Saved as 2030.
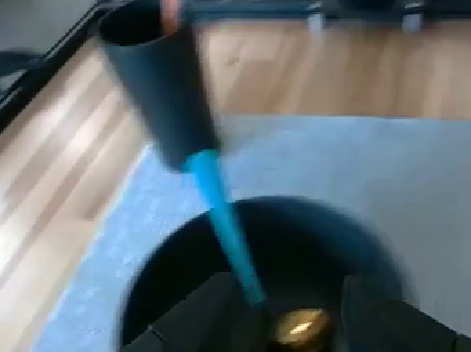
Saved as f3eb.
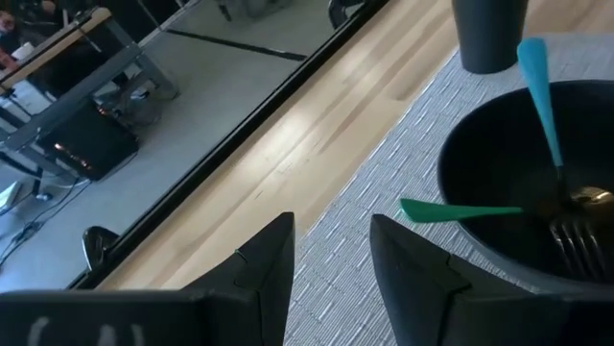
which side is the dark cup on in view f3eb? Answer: right
